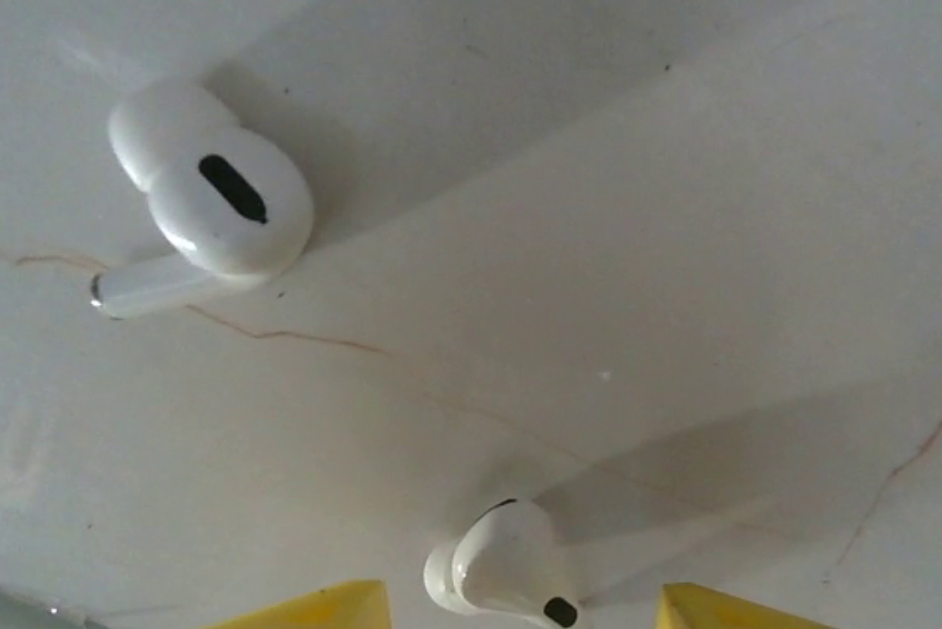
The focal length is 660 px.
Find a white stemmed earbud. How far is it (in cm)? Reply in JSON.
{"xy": [229, 202], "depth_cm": 6.6}
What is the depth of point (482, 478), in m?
0.10
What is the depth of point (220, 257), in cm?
6.8
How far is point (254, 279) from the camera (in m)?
0.08
